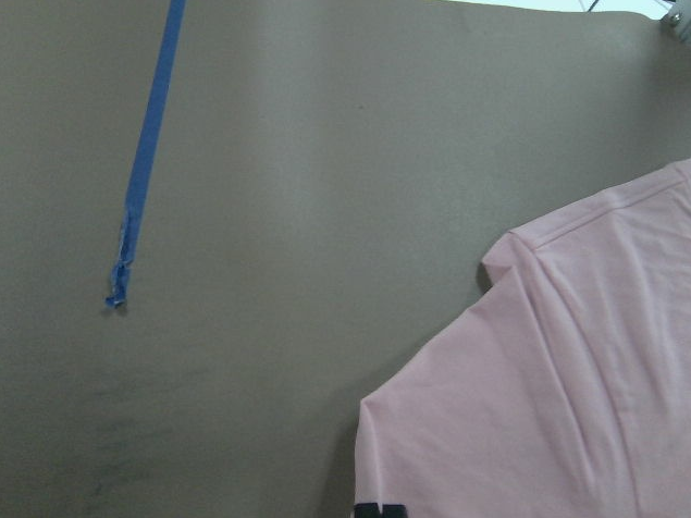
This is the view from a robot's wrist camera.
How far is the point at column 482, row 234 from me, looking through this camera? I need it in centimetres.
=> about 27.7 cm
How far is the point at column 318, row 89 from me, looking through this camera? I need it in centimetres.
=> about 31.5 cm
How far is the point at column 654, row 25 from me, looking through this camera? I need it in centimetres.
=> about 39.4 cm
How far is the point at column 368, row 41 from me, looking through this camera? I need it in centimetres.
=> about 34.3 cm
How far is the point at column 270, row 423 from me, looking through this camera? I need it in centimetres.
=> about 21.4 cm
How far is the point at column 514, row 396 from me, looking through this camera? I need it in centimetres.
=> about 23.3 cm
